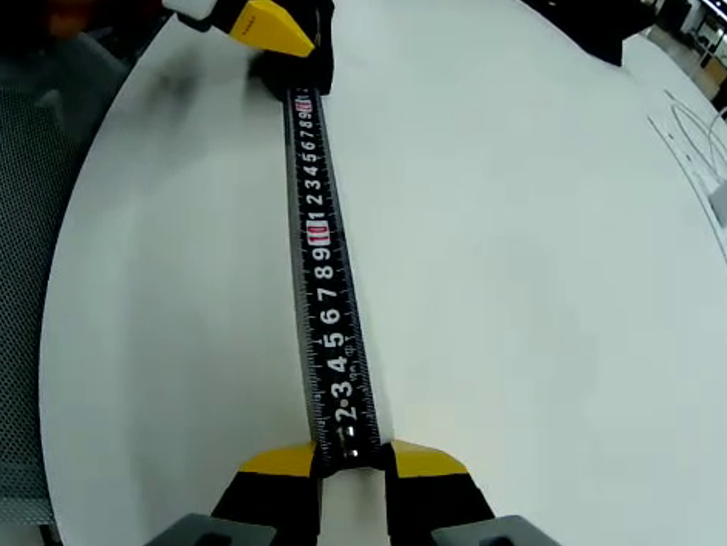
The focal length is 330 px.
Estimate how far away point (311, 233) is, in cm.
14.3
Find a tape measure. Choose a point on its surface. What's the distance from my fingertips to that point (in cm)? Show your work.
Where the fingertips would meet: at (353, 439), depth ≈ 12.5 cm
Tape measure: at (328, 327), depth ≈ 12.9 cm
Ahead = object depth − fingertip depth = 12.9 − 12.5 = 0.4 cm
Right of the fingertips ≈ -1.0 cm
Down from the fingertips ≈ -4.7 cm
Total distance = √(ahead² + right² + down²) = √(0.4² + (-1.0)² + (-4.7)²) = 4.8 cm
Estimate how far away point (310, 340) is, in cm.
12.6
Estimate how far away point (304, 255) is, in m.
0.138
